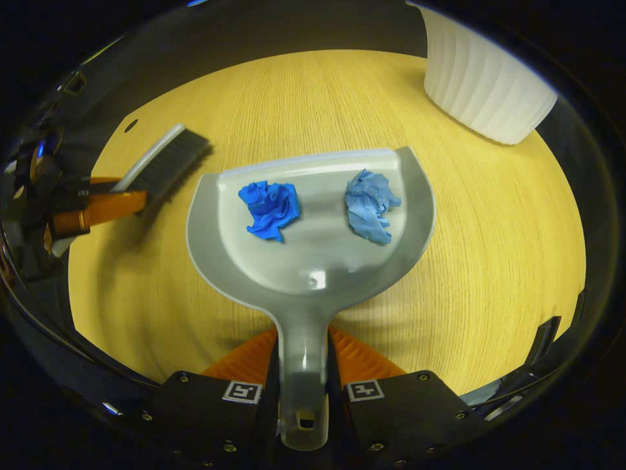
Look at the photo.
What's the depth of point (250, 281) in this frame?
6.2 inches.
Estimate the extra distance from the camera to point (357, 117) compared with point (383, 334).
2.5 inches.
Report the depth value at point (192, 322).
6.7 inches.
